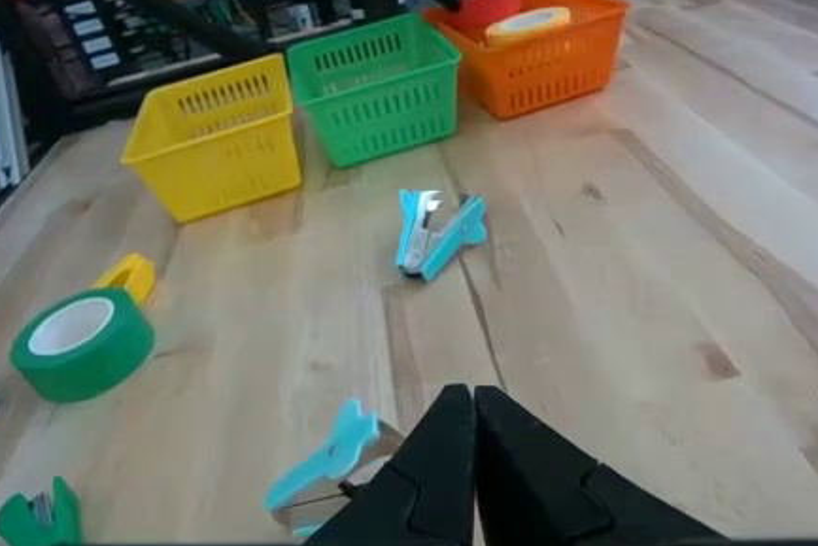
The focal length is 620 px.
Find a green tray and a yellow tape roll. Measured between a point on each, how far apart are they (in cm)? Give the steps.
Green tray: pixel (401, 82), depth ≈ 39.6 cm
Yellow tape roll: pixel (539, 21), depth ≈ 43.5 cm
Gap across the image ≈ 11.2 cm
Depth gap = 43.5 − 39.6 = 3.9 cm
Distance = √(gap across the image² + depth gap²) = √(11.2² + 3.9²) = 11.9 cm
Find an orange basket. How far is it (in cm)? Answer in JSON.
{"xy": [528, 74], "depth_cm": 41.6}
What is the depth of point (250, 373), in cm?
28.4
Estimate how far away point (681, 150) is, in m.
0.36
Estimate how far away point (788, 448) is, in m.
0.20
